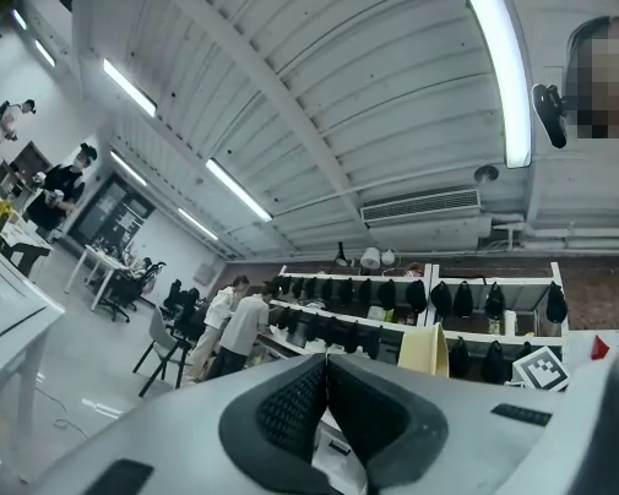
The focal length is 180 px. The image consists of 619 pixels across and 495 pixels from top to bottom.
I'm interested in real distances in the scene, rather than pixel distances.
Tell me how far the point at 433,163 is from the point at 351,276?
1.47 m

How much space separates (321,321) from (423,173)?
1.76 metres

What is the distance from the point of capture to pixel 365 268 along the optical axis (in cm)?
207.4

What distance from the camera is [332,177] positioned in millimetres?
2053

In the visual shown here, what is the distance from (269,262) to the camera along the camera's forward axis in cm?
474.7

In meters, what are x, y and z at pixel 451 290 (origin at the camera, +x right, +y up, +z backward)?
(1.142, -0.335, -1.222)

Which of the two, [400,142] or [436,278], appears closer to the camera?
[436,278]

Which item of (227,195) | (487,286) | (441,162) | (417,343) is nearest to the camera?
(417,343)

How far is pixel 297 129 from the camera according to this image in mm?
1726

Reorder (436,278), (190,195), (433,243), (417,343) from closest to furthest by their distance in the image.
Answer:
(417,343), (436,278), (433,243), (190,195)

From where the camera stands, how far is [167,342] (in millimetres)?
1328

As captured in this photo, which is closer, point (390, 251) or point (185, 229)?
point (390, 251)

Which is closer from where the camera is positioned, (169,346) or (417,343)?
(417,343)

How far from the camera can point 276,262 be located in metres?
4.55

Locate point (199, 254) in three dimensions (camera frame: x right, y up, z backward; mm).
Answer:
(-3289, -155, -5172)

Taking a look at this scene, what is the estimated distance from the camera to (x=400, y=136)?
1.55m

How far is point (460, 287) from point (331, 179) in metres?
1.70

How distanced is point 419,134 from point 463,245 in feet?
4.42

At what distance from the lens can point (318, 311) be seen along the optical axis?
1.88m

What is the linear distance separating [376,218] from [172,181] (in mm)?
4827

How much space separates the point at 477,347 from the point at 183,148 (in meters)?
4.51

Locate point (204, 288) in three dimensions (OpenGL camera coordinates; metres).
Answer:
(-3.113, -1.154, -5.039)

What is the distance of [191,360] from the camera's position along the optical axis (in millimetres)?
1878
